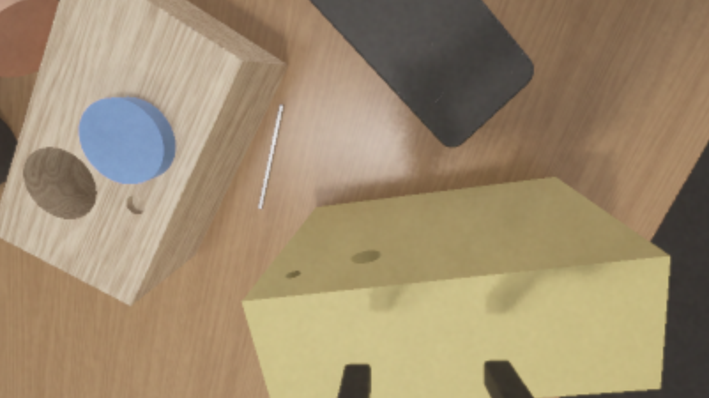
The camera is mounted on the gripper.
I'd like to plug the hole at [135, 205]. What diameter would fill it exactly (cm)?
1.1
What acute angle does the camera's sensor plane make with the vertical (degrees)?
72
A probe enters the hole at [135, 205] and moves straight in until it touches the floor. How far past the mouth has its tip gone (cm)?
0.6
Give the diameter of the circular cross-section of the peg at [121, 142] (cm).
4.3
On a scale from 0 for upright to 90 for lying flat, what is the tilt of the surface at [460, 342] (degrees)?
90
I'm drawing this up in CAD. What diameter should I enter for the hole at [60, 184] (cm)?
4.1
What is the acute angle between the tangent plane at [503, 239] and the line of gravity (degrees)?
0
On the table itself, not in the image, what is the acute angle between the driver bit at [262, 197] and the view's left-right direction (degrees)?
74
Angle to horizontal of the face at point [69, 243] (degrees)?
0
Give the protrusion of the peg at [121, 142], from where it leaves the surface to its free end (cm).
1.2
